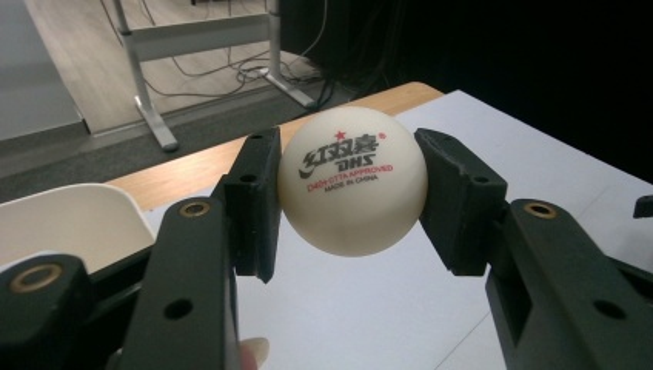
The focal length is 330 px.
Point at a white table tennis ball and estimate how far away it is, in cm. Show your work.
Position in the image: (351, 167)
Edge pixels: (351, 107), (351, 255)
Size in the image = 255 - 107 = 148 px
Real size ≈ 4.4 cm
Distance = focal length × real size / size in the image = 330 × 4.4 / 148 = 9.8 cm
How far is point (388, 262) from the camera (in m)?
0.341
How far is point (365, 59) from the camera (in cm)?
183.2
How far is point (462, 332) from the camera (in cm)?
29.3
